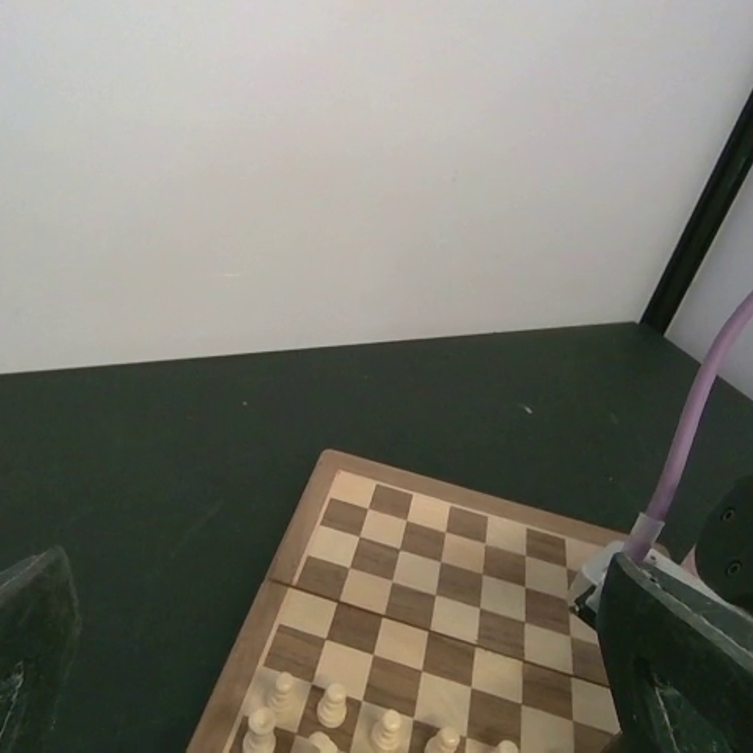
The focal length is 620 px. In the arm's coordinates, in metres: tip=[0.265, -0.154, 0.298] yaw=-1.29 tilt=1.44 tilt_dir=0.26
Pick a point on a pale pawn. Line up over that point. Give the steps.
Pale pawn: at (331, 706)
Going straight down, the gripper lands: below the picture
Offset right in the picture ~ 0.031 m
Offset up in the picture ~ 0.116 m
Picture right, in the arm's axes = (cos(yaw), sin(yaw)) = (cos(-1.29), sin(-1.29)) = (0.277, -0.961)
Picture up, in the arm's axes = (-sin(yaw), cos(yaw)) = (0.961, 0.277)
Move = offset right * picture right + offset up * picture up = 0.031 * (0.277, -0.961) + 0.116 * (0.961, 0.277) = (0.120, 0.002) m
Goal = tip + move = (0.265, -0.154) + (0.120, 0.002) = (0.385, -0.152) m
Distance to move = sqrt(0.120**2 + 0.002**2) = 0.120 m
Lined up before moving (within 0.02 m)? 0.120 >= 0.02, so no
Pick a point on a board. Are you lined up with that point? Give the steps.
Board: at (413, 592)
Going straight down, the gripper lands: below the picture
Offset right in the picture ~ 0.087 m
Offset up in the picture ~ 0.207 m
Picture right, in the arm's axes = (cos(yaw), sin(yaw)) = (cos(-1.29), sin(-1.29)) = (0.277, -0.961)
Picture up, in the arm's axes = (-sin(yaw), cos(yaw)) = (0.961, 0.277)
Move = offset right * picture right + offset up * picture up = 0.087 * (0.277, -0.961) + 0.207 * (0.961, 0.277) = (0.223, -0.026) m
Goal = tip + move = (0.265, -0.154) + (0.223, -0.026) = (0.488, -0.180) m
Distance to move = sqrt(0.223**2 + (-0.026)**2) = 0.225 m
Lined up (within 0.02 m)? 0.225 >= 0.02, so no
